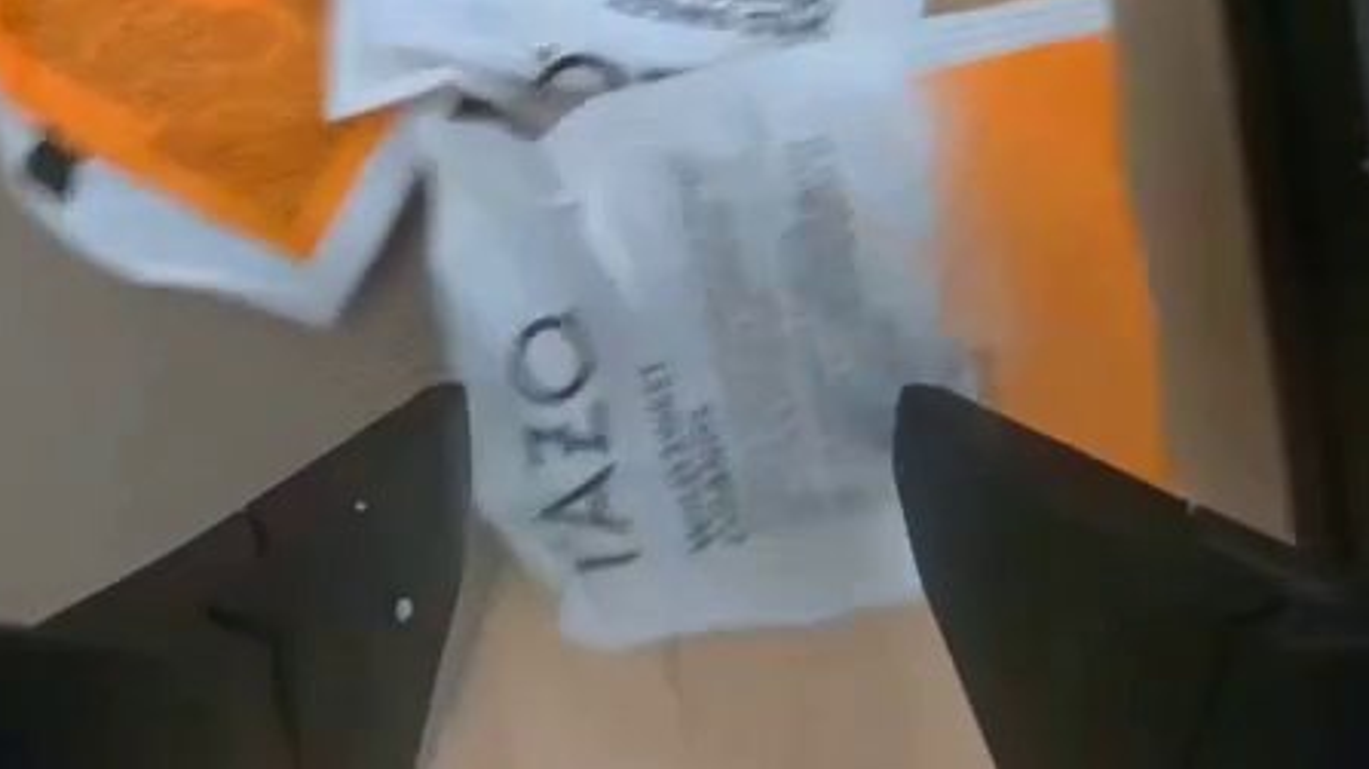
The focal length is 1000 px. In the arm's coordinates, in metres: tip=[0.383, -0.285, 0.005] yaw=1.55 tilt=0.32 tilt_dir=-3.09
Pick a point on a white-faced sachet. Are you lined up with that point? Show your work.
White-faced sachet: at (733, 356)
Spot straight below the gripper: (693, 416)
Gap right in the image ≈ 0.005 m
Gap up in the image ≈ 0.007 m
Image right, in the arm's axes = (cos(yaw), sin(yaw)) = (cos(1.55), sin(1.55)) = (0.021, 1.000)
Image up, in the arm's axes = (-sin(yaw), cos(yaw)) = (-1.000, 0.021)
Move = gap right × image right + gap up × image up = 0.005 × (0.021, 1.000) + 0.007 × (-1.000, 0.021) = (-0.007, 0.005) m
Target = tip + move = (0.383, -0.285) + (-0.007, 0.005) = (0.376, -0.280) m
Length of the move = √((-0.007)² + 0.005²) = 0.009 m
Lined up (within 0.02 m)? 0.009 < 0.02, so yes
